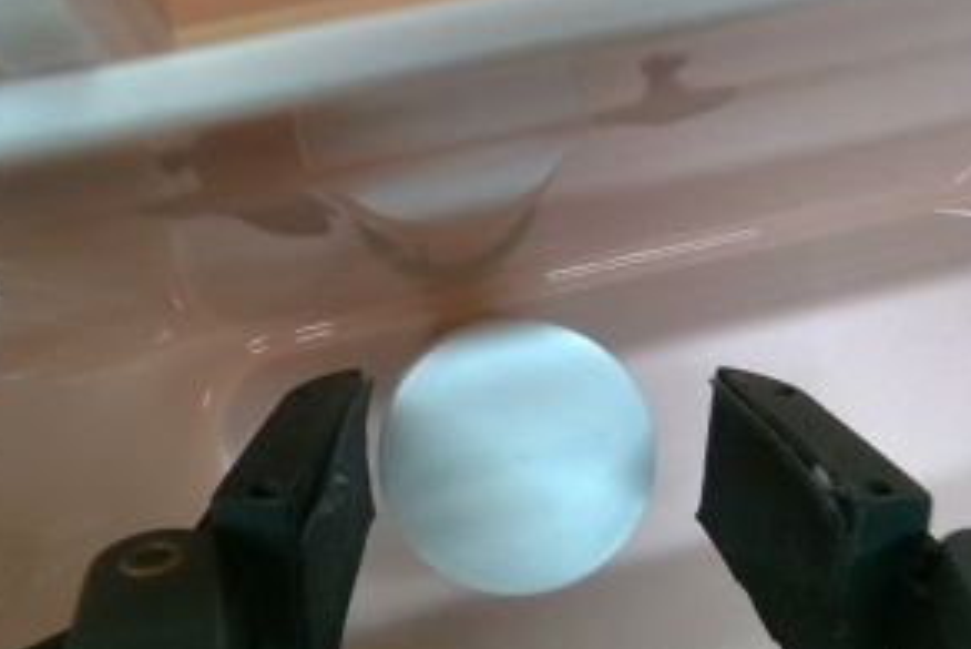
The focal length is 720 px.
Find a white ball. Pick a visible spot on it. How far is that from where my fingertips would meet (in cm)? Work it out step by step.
Where the fingertips would meet: at (530, 427), depth ≈ 11.4 cm
White ball: at (520, 434), depth ≈ 11.1 cm
Forward = object depth - fingertip depth = 11.1 - 11.4 = -0.3 cm
Right of the fingertips ≈ -0.2 cm
Down from the fingertips ≈ 0.1 cm
Straight-line distance = √(forward² + right² + down²) = √((-0.3)² + (-0.2)² + 0.1²) = 0.4 cm
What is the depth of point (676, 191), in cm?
15.4
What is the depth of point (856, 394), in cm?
16.4
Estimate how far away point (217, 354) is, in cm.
15.3
